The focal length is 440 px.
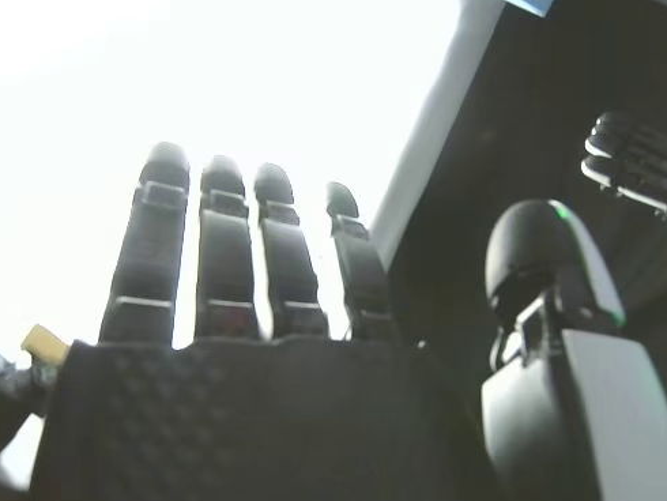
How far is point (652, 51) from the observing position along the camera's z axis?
2.386ft

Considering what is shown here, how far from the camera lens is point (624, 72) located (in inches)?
29.73

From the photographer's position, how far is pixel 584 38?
75.8 centimetres

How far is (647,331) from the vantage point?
0.874 m

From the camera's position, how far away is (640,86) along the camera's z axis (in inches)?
29.68

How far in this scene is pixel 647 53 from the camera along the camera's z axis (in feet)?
2.401
